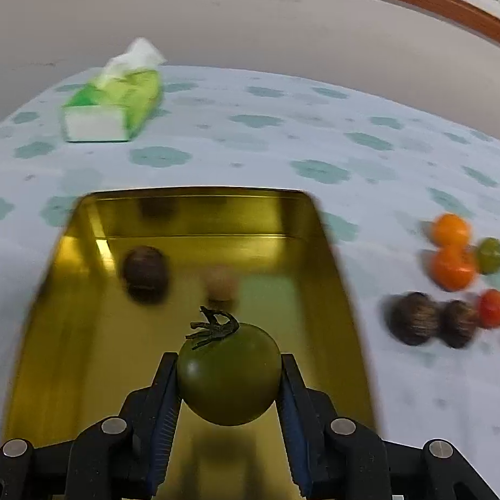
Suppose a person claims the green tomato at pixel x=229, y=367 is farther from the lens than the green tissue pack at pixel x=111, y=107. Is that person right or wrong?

wrong

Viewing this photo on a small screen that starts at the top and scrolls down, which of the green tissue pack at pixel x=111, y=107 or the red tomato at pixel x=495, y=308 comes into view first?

the green tissue pack

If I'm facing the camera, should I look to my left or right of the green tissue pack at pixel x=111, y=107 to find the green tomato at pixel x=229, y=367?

left

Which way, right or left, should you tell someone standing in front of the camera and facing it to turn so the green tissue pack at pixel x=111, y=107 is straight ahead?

right

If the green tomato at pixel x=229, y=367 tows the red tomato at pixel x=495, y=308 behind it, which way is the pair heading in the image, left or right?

left

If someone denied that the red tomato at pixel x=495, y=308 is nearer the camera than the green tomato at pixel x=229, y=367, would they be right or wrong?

right

